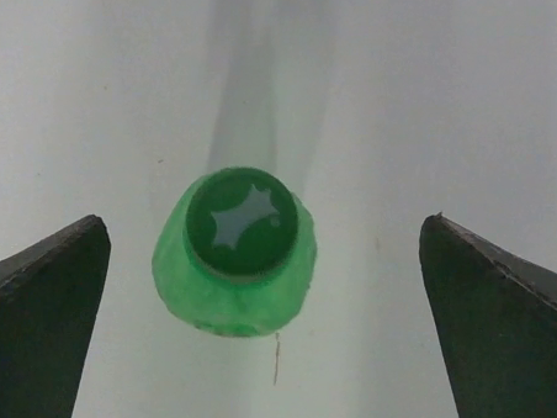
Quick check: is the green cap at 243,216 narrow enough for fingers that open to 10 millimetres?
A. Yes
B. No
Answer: B
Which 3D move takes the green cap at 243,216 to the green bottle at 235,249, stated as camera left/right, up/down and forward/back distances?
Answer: left: 2 millimetres, down: 8 millimetres, back: 1 millimetre
